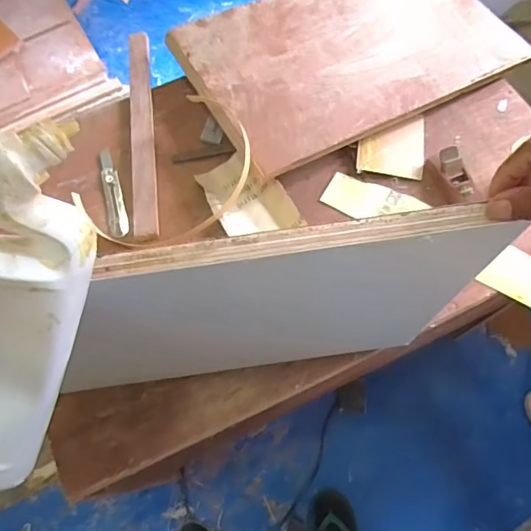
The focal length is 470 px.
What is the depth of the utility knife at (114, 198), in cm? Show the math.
Edges: (107, 148), (120, 237)
Actual size parallel to the image plane ≈ 15.3 cm
Size in pixels = √((120 − 107)² + (237 − 148)²) = 90 px
Depth = focal length × actual size ÷ size in pixels = 470 × 15.3 ÷ 90 = 79.9 cm
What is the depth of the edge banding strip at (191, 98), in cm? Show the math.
Edges: (102, 237), (241, 121)
Actual size parallel to the image plane ≈ 29.2 cm
Size in pixels = √((241 − 102)² + (237 − 121)²) = 181 px
Depth = focal length × actual size ÷ size in pixels = 470 × 29.2 ÷ 181 = 75.8 cm
